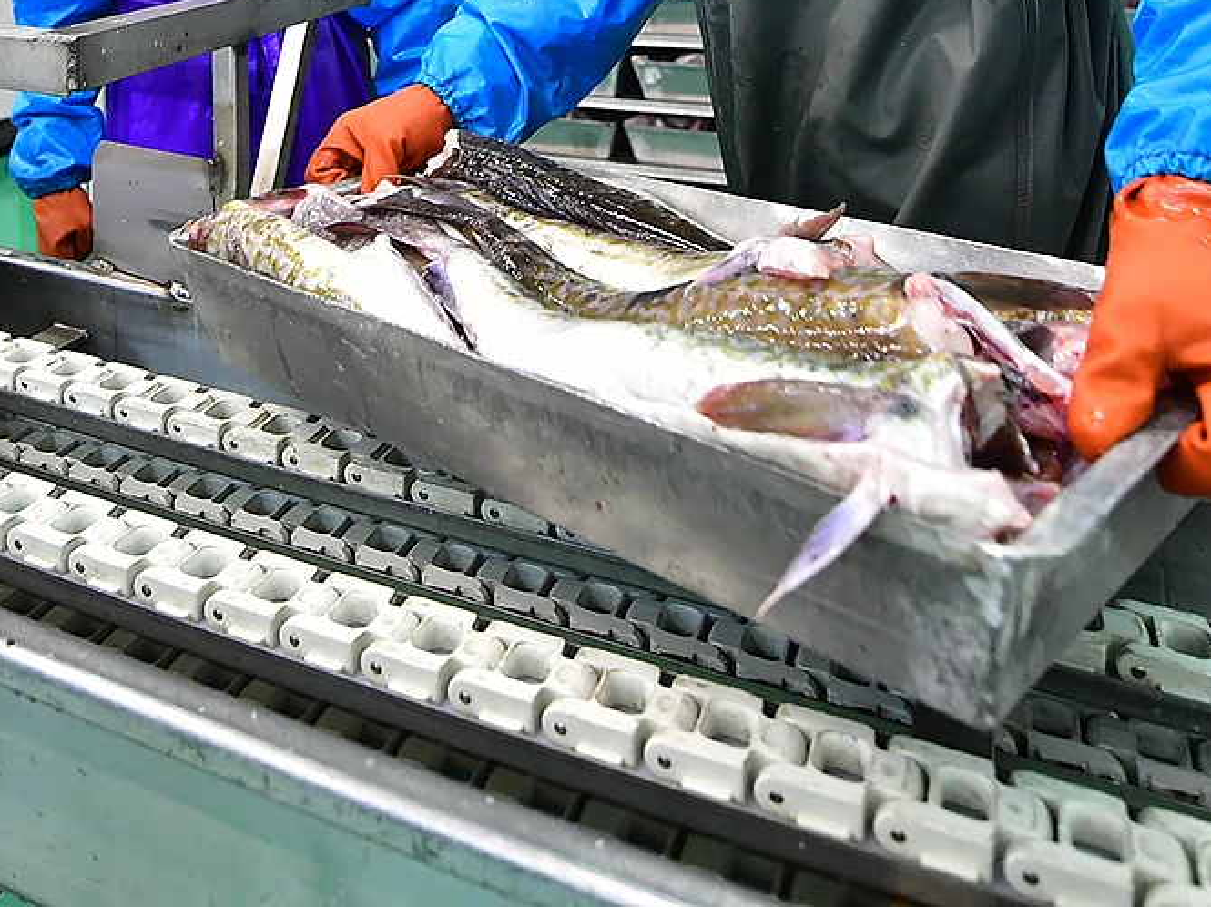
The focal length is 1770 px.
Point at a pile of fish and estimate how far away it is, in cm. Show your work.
Pixel: (703, 328)
Endpoints: (186, 226), (1068, 438)
Apparent size = sqrt((1068 - 186)**2 + (438 - 226)**2) = 907 px
Actual size ~ 60.3 cm
Distance from the camera = focal length * actual size / apparent size = 1770 * 60.3 / 907 = 117.7 cm
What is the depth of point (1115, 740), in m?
1.175
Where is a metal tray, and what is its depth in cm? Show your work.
Pixel: (720, 492)
Endpoints: (203, 317), (1106, 594)
Apparent size = sqrt((1106 - 203)**2 + (594 - 317)**2) = 945 px
Actual size ~ 56.2 cm
Distance from the camera = focal length * actual size / apparent size = 1770 * 56.2 / 945 = 105.3 cm
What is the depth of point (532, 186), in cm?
157.4
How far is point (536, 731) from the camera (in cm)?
113.5
